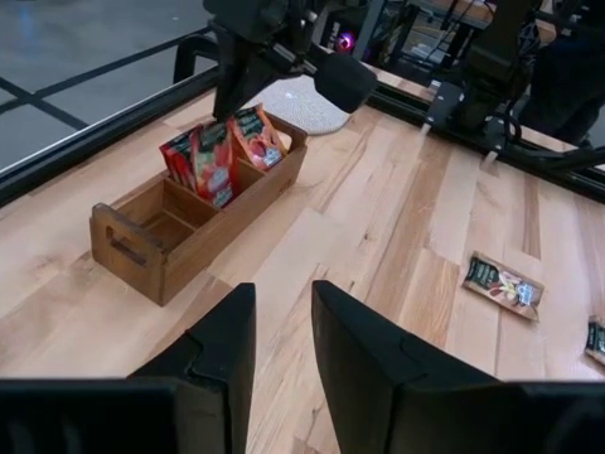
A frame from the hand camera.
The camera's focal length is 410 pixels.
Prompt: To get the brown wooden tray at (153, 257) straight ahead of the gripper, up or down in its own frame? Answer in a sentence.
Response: Go down.

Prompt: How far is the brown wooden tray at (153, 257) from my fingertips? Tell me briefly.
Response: Approximately 8.1 inches.

